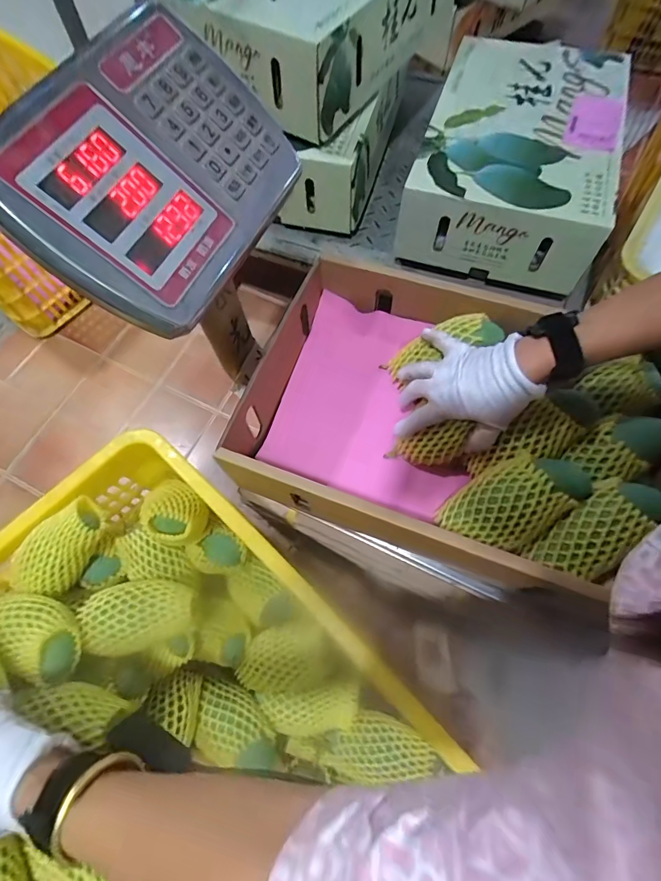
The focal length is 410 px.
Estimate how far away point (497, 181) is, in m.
0.60
